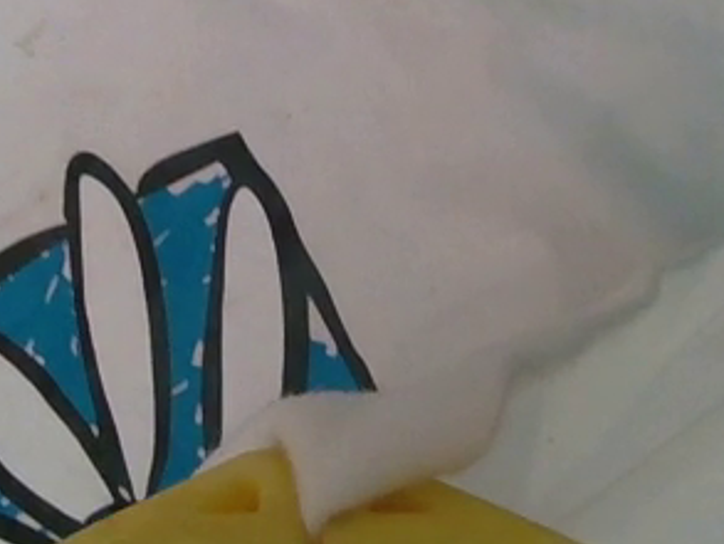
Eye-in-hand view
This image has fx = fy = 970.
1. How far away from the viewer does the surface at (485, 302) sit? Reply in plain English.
Measured from the camera, the surface at (485, 302) is 25.2 cm away.
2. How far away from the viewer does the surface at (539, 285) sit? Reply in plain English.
Measured from the camera, the surface at (539, 285) is 24.7 cm away.
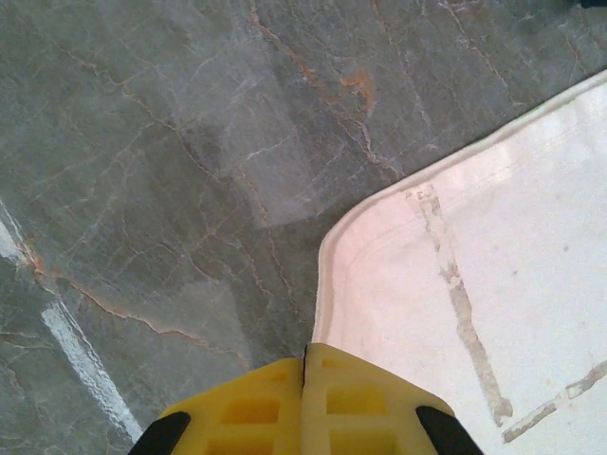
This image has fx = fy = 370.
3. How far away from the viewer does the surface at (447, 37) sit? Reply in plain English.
Measured from the camera, the surface at (447, 37) is 17.0 cm away.
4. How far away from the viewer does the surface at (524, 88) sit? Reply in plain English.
Measured from the camera, the surface at (524, 88) is 18.7 cm away.
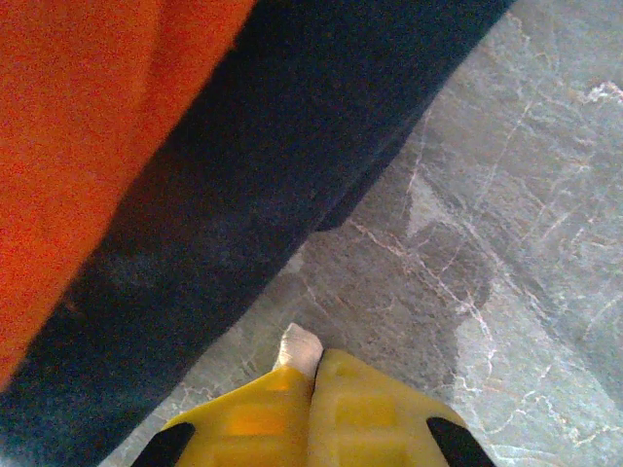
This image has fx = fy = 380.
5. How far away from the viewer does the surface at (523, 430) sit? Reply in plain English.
Measured from the camera, the surface at (523, 430) is 9.3 cm away.
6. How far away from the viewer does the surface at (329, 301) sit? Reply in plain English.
Measured from the camera, the surface at (329, 301) is 9.5 cm away.
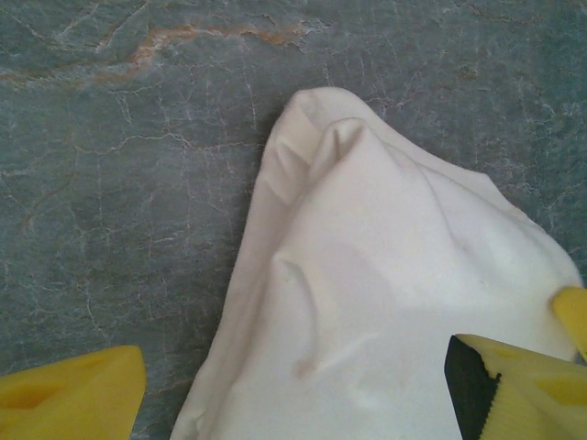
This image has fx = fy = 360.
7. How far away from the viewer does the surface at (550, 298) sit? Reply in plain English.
Measured from the camera, the surface at (550, 298) is 20.0 cm away.
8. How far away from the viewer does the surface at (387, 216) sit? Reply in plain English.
Measured from the camera, the surface at (387, 216) is 15.4 cm away.
